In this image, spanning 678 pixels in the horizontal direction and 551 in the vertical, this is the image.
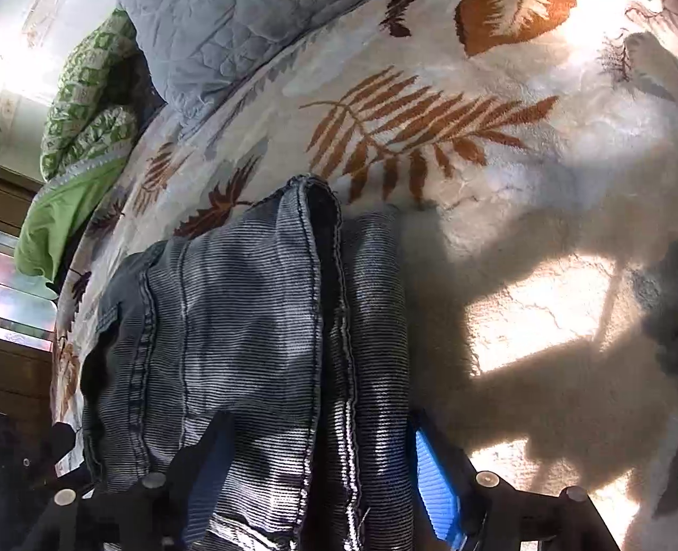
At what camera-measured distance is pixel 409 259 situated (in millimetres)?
139

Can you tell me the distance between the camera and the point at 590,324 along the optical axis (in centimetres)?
8.7

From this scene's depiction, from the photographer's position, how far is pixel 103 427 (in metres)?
0.132

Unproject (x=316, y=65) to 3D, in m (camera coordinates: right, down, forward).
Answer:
(-0.018, -0.208, 0.272)

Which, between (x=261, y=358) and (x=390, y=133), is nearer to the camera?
(x=261, y=358)

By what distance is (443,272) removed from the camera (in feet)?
0.421

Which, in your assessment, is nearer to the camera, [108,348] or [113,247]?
[108,348]

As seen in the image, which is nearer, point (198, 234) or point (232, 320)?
point (232, 320)

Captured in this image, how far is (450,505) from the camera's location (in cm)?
6.3

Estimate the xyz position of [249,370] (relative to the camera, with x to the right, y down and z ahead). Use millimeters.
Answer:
(-35, 36, 119)

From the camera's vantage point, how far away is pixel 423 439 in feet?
0.293

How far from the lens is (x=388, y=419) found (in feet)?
0.328

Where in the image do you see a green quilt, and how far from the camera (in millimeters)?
[83,114], 431 millimeters

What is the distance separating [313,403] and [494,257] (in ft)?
0.288

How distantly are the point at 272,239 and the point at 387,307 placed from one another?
0.054 metres

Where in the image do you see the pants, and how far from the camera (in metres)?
(231, 337), 0.126 metres

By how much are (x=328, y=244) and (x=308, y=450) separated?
0.077m

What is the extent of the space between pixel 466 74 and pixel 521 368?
0.577 feet

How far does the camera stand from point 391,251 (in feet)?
0.433
